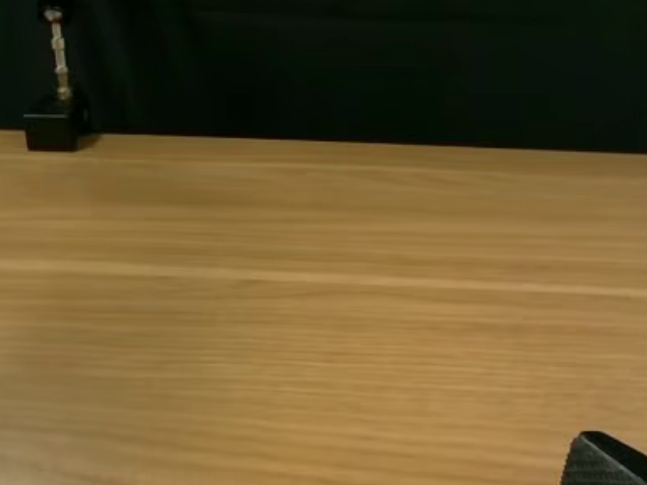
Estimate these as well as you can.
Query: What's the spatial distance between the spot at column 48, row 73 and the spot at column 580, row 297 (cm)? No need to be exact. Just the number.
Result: 56
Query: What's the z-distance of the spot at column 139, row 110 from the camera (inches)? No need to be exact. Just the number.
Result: 27
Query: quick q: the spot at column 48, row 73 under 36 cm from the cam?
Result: No
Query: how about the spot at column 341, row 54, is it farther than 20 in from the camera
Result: Yes
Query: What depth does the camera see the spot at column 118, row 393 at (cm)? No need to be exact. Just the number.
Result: 32
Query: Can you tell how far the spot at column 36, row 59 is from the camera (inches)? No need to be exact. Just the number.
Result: 26
